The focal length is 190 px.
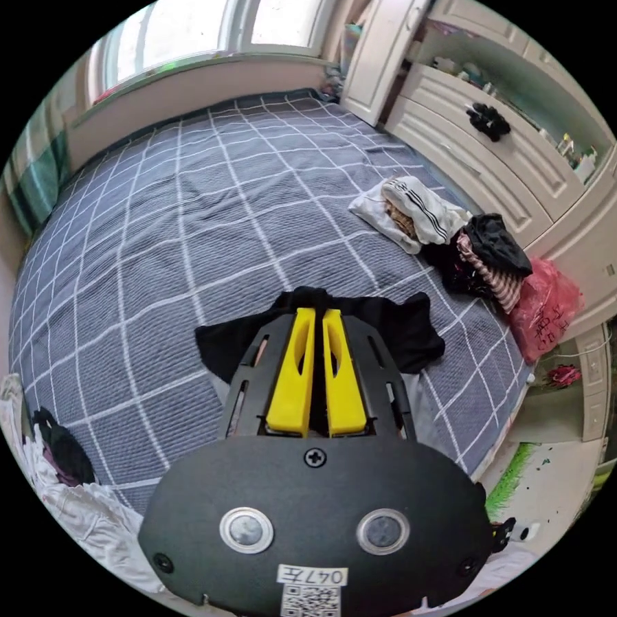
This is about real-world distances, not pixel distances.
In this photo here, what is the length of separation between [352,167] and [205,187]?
1.757 ft

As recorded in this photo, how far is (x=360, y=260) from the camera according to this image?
17.91 inches

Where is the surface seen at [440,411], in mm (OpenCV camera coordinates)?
(305, 243, 346)

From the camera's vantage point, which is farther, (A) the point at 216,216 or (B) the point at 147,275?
(A) the point at 216,216

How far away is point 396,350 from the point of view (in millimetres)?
382

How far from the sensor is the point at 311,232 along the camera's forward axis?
1.532ft

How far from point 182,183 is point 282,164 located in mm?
354

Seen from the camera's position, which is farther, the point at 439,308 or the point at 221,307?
the point at 439,308

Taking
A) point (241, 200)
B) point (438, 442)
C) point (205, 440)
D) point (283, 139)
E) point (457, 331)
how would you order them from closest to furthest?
1. point (205, 440)
2. point (438, 442)
3. point (457, 331)
4. point (241, 200)
5. point (283, 139)

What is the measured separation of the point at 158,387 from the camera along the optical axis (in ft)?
0.937

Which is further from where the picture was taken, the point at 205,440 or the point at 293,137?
the point at 293,137

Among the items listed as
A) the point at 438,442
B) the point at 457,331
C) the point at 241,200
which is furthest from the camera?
the point at 241,200

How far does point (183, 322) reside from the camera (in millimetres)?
343

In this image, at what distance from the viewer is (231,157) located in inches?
22.17

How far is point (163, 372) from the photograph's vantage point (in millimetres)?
298

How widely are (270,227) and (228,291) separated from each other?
0.197 metres

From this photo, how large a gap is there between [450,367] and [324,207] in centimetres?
54.7

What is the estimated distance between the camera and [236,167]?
543 mm

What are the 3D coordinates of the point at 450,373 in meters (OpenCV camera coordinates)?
(0.350, 0.162, 0.382)

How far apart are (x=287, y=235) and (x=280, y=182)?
232 mm

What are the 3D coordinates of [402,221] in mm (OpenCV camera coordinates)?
(264, -246, 471)

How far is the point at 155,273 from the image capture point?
1.202 feet

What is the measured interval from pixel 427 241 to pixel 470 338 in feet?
0.987
